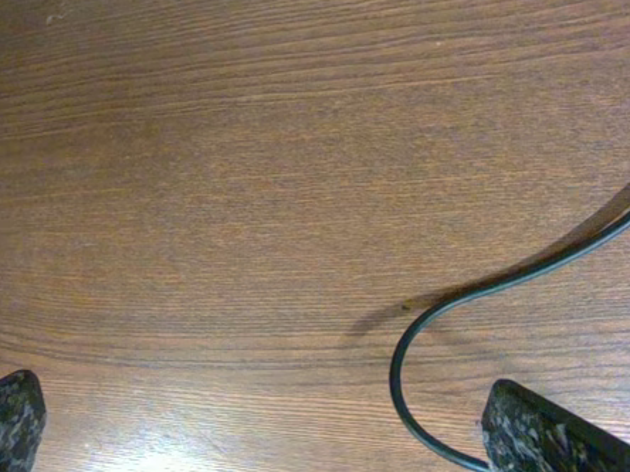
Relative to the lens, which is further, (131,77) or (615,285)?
(131,77)

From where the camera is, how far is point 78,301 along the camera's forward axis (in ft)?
1.01

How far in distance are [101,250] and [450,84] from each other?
0.24 metres

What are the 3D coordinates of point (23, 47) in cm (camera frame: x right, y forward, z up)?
(-21.7, 32.3, 14.1)

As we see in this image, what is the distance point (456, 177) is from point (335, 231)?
7.2cm

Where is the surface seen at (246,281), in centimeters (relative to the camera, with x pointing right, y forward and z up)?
(-4.3, 28.1, -2.8)

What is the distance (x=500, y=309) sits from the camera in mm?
251

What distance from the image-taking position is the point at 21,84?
1.057ft

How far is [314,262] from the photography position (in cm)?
27.2

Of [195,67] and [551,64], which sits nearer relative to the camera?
[551,64]

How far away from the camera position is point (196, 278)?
0.29 m

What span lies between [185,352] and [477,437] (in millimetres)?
176

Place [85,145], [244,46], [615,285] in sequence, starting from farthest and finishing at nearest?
[85,145], [244,46], [615,285]

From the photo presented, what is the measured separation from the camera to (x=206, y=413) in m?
0.28

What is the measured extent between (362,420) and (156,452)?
0.14 m

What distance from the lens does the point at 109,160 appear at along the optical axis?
0.997 ft

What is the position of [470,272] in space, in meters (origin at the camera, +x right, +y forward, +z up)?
(0.082, 0.255, -0.020)

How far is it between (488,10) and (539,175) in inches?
3.66

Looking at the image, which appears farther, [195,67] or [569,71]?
[195,67]

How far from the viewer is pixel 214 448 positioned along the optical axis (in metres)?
0.28

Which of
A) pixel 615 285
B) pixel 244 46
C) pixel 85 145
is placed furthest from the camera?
pixel 85 145

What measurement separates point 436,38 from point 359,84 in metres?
0.05

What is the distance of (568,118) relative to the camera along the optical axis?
0.25 metres
